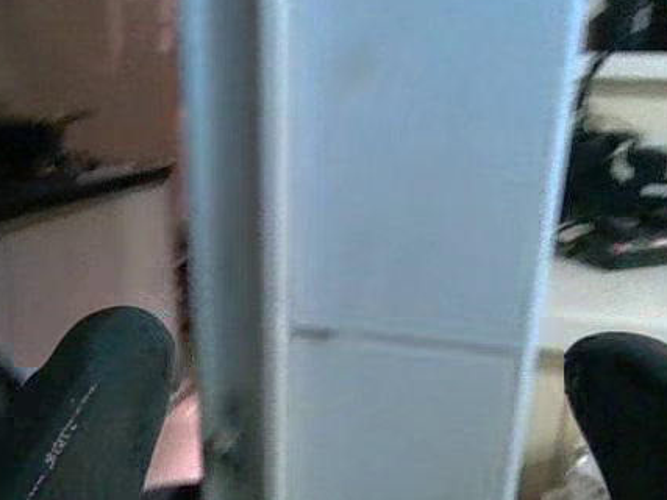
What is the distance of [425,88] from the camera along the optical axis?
0.986ft

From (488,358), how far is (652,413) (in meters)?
0.26

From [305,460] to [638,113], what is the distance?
77.2 cm

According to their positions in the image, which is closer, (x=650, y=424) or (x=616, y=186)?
(x=650, y=424)

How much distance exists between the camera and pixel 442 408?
1.125 ft

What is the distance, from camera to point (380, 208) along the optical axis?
0.32 meters

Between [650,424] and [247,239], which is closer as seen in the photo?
[650,424]

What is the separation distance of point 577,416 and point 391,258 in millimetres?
226

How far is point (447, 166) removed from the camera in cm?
30.8

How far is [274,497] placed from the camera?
1.210 feet

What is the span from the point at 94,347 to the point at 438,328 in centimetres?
26.6

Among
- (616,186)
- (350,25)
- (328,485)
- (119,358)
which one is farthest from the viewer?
(616,186)

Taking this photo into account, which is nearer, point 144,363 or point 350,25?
point 144,363

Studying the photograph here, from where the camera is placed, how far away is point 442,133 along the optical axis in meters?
0.30

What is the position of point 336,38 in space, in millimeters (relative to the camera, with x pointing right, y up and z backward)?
(1, 97, -299)

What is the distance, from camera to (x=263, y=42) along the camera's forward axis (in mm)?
298

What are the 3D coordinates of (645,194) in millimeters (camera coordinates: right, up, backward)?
(397, 70, -822)

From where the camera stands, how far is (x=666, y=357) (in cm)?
8.2

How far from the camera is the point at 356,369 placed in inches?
13.59

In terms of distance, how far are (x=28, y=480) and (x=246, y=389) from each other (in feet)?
0.97

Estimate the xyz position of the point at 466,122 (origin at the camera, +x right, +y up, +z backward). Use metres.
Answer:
(0.062, 0.059, -0.302)

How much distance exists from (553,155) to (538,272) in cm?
5.7

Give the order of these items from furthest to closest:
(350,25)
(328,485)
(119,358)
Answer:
(328,485) > (350,25) > (119,358)
